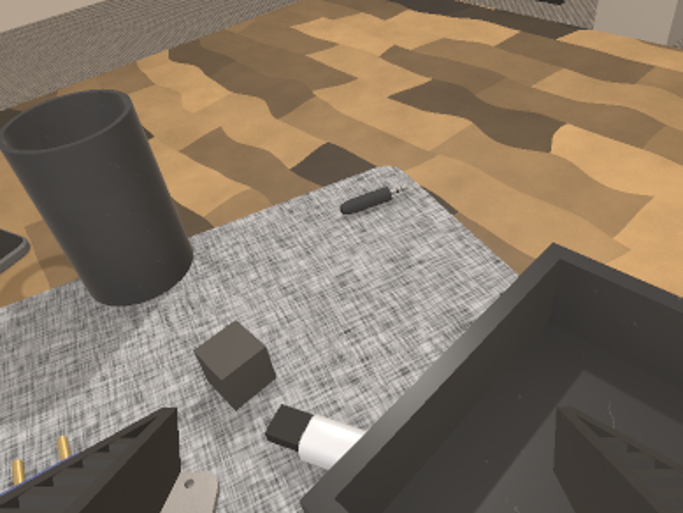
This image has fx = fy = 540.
The mug at pixel (100, 194) is farther from the camera than the tray at pixel (496, 417) by 4 cm.
Point (188, 60) sits 60 cm from the camera.
The depth at point (134, 378) is 28 cm.
Between the plug at pixel (311, 436) and point (406, 39), the one that lies farther from the camera is point (406, 39).
